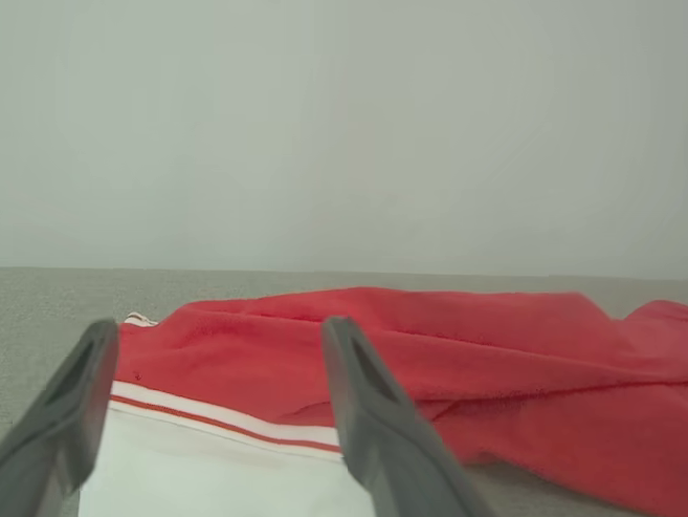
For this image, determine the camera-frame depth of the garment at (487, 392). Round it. It's 26 centimetres away.
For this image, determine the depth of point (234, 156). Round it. It's 60 centimetres away.
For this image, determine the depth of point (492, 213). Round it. It's 70 centimetres away.
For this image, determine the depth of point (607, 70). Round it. It's 67 centimetres away.
